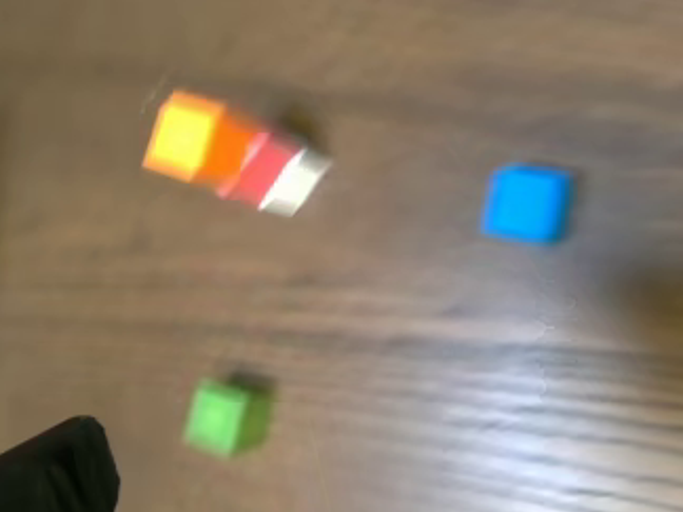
* **the green cube at (228,407) lateral position vs fingertips:** Left 0.111 meters
* **end effector to the green cube at (228,407) axial:** 0.152 meters
* **left/right shift for the blue cube at (530,188):** Right 0.024 meters
* **TCP to the blue cube at (530,188) along tool axis:** 0.190 meters
